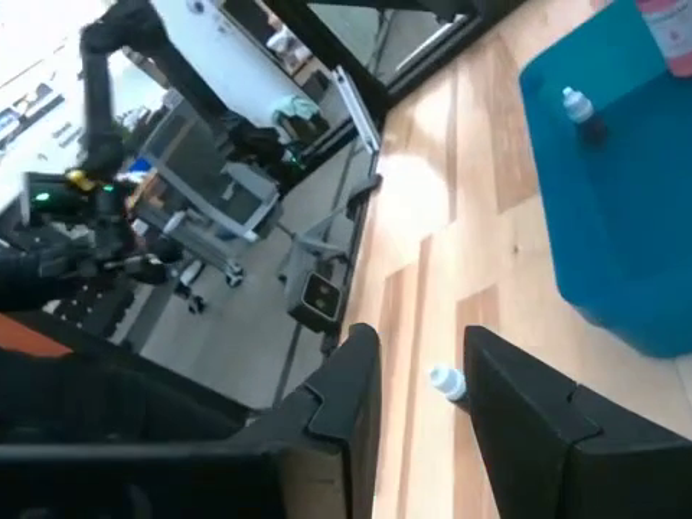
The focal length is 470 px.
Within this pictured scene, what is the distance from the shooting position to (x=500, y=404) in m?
0.08

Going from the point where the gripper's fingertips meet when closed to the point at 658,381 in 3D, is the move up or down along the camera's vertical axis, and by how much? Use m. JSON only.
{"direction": "down", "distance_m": 0.041}

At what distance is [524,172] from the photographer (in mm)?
402

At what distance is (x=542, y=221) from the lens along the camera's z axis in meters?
0.35

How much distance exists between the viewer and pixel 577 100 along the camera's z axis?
0.33 m

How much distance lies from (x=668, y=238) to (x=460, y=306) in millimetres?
149

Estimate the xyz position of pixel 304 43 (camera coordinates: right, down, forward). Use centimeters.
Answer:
(-6.2, -33.3, 72.9)

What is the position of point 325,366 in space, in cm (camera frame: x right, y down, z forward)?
(-0.4, 1.9, 8.4)

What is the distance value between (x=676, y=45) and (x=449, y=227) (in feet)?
0.72

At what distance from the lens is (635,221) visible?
28.3cm

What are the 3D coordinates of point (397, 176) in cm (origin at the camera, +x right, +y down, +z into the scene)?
(6.6, -10.6, 59.7)

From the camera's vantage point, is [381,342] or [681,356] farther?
[381,342]

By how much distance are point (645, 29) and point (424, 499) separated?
0.36 metres

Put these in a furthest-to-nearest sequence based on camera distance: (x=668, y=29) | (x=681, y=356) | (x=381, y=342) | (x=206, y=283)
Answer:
(x=206, y=283), (x=381, y=342), (x=668, y=29), (x=681, y=356)

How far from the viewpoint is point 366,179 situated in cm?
65.1

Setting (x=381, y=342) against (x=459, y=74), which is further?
(x=459, y=74)

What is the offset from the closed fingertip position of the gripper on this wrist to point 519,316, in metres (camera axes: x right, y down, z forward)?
(0.100, 0.019, 0.202)

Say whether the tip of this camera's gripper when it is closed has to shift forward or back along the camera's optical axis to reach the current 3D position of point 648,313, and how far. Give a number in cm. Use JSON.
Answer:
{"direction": "forward", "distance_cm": 7.8}

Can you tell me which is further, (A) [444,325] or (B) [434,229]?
(B) [434,229]

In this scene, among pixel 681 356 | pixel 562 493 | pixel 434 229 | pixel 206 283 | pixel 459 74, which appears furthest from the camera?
pixel 206 283

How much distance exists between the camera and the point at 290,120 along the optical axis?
13.459ft

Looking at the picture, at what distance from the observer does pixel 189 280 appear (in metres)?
4.06

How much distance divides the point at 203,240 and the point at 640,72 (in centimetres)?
282.5

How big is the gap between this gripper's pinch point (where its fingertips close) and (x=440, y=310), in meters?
0.28

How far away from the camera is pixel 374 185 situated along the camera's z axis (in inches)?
24.58

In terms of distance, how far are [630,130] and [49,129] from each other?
3.50 metres

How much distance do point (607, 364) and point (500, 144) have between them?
27.3cm
